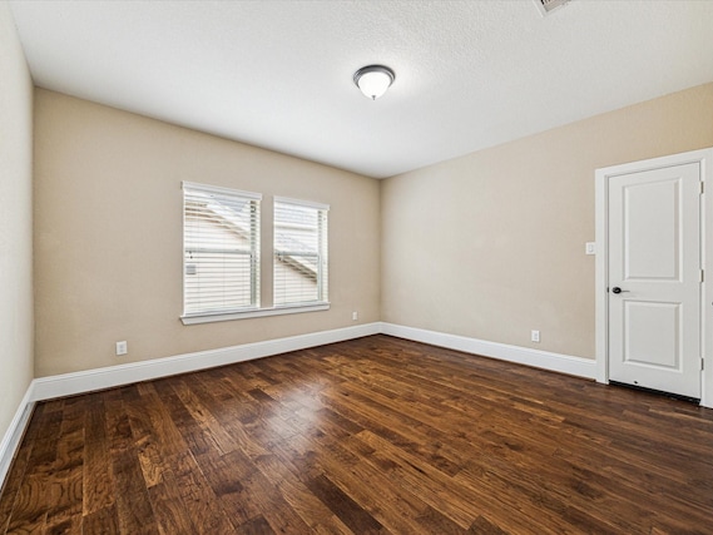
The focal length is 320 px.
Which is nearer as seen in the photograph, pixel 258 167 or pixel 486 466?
pixel 486 466

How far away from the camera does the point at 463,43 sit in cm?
222

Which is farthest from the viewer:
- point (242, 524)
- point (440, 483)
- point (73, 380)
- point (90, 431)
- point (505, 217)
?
point (505, 217)

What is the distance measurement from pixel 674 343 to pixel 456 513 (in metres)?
2.71

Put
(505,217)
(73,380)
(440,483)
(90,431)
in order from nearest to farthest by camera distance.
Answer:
(440,483)
(90,431)
(73,380)
(505,217)

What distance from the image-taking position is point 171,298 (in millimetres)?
3372

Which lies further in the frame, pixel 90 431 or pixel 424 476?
pixel 90 431

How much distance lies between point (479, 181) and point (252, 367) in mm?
3633

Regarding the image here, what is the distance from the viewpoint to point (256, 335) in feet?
13.2

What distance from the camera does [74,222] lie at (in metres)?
2.84

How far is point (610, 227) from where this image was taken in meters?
3.17

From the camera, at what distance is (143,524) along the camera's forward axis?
1.40m

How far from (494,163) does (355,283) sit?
2.61m

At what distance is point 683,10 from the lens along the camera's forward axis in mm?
1959

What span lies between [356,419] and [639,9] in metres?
3.20

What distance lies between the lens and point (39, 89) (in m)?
2.69

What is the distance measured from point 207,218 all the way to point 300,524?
125 inches

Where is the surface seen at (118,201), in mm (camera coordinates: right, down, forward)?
(-2301, -641, 3059)

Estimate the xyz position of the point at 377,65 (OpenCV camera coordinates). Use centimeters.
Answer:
(16, -153, 245)

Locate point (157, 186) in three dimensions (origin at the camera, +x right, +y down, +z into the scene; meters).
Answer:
(-2.06, -0.84, 3.28)

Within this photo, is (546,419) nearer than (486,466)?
No

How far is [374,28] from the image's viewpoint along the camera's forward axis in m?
2.07

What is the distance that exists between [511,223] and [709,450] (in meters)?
2.52
